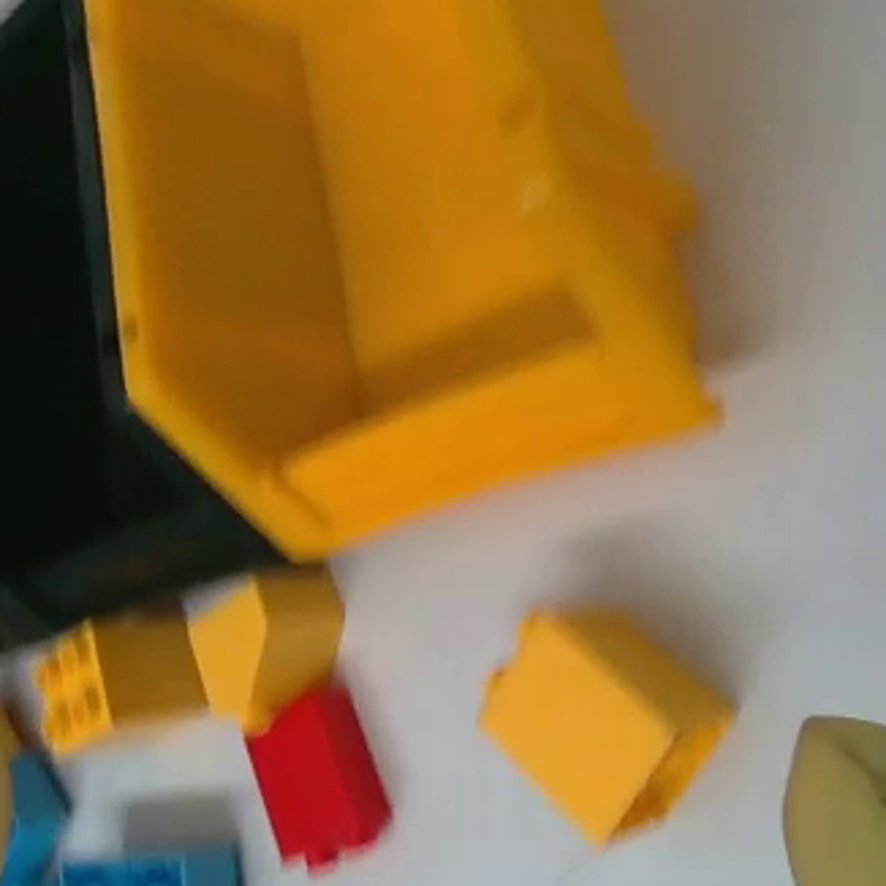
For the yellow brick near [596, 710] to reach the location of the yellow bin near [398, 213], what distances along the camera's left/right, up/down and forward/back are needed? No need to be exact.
Left: 0.04 m, then up: 0.12 m, then forward: 0.09 m

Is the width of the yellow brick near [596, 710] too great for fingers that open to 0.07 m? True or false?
False

